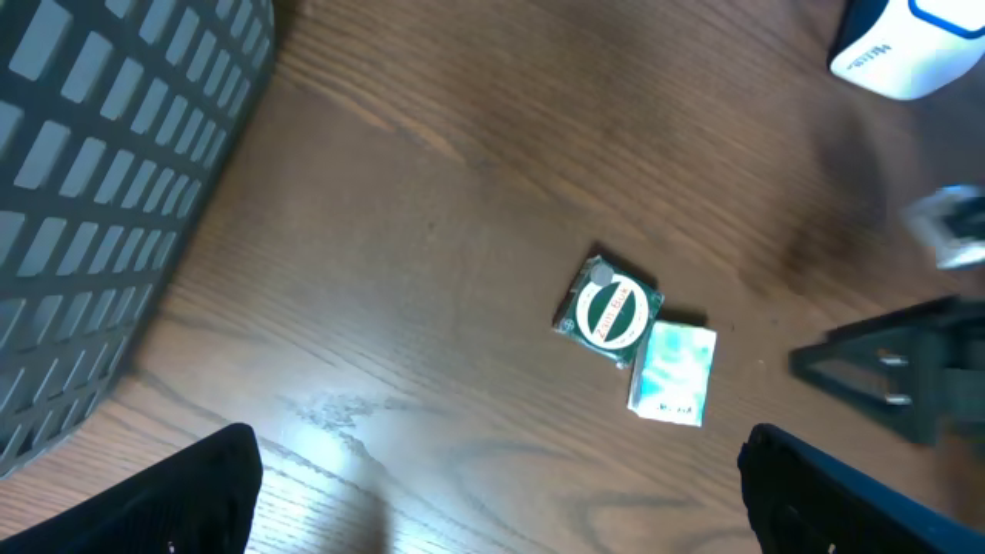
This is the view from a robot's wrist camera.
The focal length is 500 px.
<question>How wide must the gripper open to fit around the teal packet?
1: 482 mm 2: 237 mm 3: 116 mm 4: 57 mm</question>
<answer>4: 57 mm</answer>
<question>i need the depth for the round white logo
1: 377 mm 2: 172 mm</question>
<answer>1: 377 mm</answer>
<question>Need depth of the grey slatted basket from the camera.
1: 124 mm 2: 225 mm 3: 69 mm 4: 406 mm</question>
<answer>2: 225 mm</answer>
<question>Where along the depth axis is the teal packet, counting from the camera?
1: 179 mm 2: 799 mm 3: 378 mm 4: 85 mm</question>
<answer>3: 378 mm</answer>
